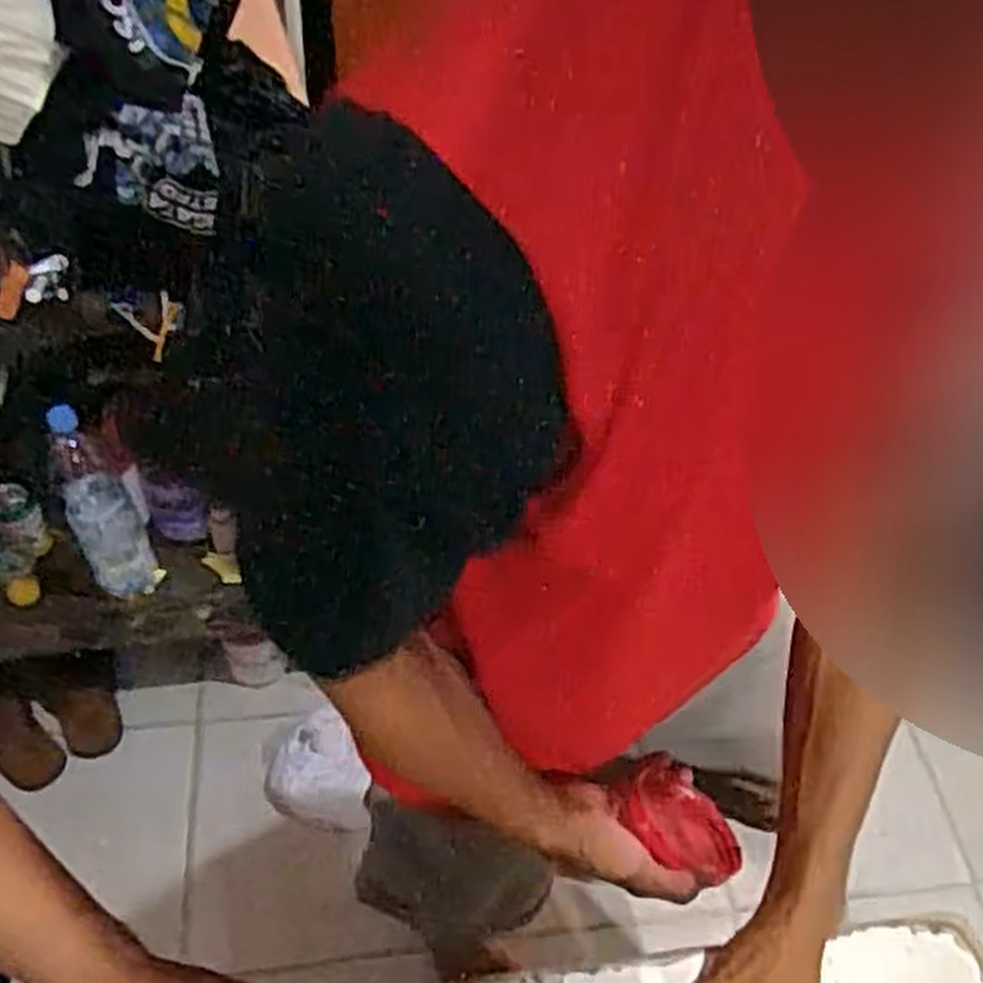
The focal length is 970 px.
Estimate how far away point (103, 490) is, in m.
1.269
